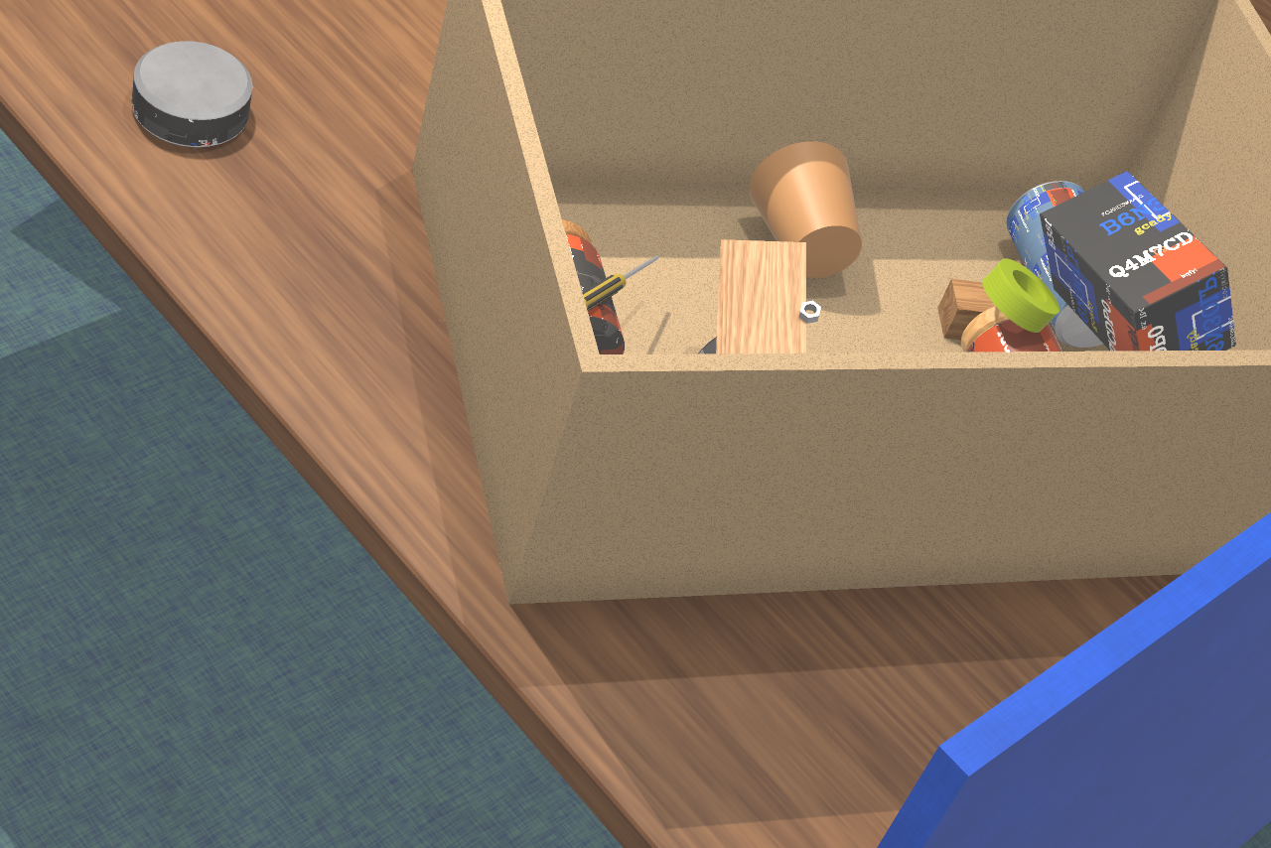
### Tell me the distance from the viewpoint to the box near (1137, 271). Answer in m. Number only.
1.48

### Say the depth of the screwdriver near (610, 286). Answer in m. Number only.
1.46

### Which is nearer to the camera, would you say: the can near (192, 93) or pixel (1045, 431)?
pixel (1045, 431)

